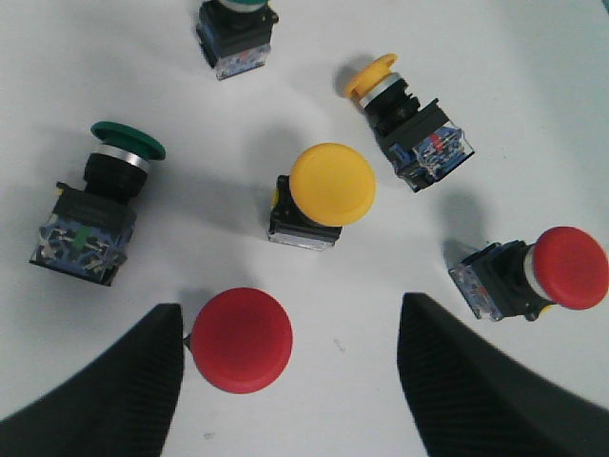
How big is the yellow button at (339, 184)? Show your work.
True size ≈ 3.7 cm
Edges: (290, 184), (375, 184)
Size in pixels = 375 - 290 = 85 px
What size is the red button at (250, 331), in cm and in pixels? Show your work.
True size ≈ 3.8 cm
Edges: (205, 377), (278, 304)
Size in pixels = √((278 - 205)² + (377 - 304)²) = 103 px
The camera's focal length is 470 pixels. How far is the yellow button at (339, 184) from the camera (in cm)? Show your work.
Depth = focal length × true size / size in pixels = 470 × 3.7 / 85 = 20.5 cm
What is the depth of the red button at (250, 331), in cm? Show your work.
Depth = focal length × true size / size in pixels = 470 × 3.8 / 103 = 17.3 cm
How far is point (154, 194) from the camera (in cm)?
25.8
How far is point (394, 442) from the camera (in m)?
0.252
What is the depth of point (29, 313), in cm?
23.1
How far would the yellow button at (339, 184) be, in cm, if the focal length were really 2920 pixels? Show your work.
Depth = focal length × true size / size in pixels = 2920 × 3.7 / 85 = 127.1 cm
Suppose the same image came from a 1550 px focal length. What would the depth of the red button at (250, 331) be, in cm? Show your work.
Depth = focal length × true size / size in pixels = 1550 × 3.8 / 103 = 57.2 cm
